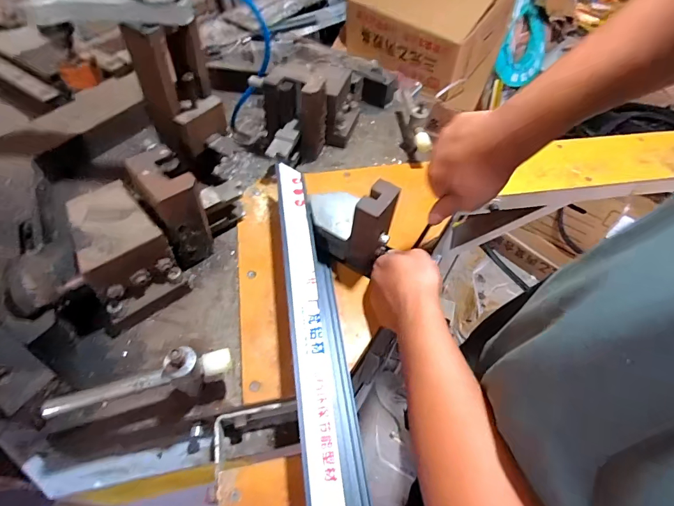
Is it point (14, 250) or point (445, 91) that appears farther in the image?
point (445, 91)

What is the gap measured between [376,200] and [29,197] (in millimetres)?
446

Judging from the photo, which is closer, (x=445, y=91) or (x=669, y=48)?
(x=669, y=48)

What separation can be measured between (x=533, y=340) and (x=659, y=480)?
10.6cm

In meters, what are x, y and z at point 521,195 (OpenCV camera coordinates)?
(0.304, -0.095, 0.634)

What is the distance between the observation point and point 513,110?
0.327 meters

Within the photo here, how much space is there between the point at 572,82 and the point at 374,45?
4.484 feet

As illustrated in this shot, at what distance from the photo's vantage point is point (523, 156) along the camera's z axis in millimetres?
338

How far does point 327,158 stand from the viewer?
2.132 ft

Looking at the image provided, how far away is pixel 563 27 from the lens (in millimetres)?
2178

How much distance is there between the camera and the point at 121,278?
16.35 inches

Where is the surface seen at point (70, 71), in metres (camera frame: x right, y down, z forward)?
(-0.329, -0.224, 0.473)

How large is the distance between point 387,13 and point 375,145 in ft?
3.217

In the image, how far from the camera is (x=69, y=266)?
15.99 inches

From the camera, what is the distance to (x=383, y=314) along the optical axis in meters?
0.457

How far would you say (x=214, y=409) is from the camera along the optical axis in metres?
0.398

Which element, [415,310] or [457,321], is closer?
[415,310]

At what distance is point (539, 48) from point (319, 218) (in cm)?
239.0

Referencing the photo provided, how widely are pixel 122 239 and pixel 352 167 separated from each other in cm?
36.5

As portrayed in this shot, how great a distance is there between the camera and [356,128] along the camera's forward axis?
2.268 ft

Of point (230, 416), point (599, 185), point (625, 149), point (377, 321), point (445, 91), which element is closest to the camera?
point (230, 416)

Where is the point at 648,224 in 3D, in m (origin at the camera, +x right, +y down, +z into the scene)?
(0.187, -0.017, 0.231)

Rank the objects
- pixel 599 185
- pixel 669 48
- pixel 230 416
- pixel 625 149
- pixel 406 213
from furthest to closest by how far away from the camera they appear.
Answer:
pixel 625 149
pixel 599 185
pixel 406 213
pixel 230 416
pixel 669 48
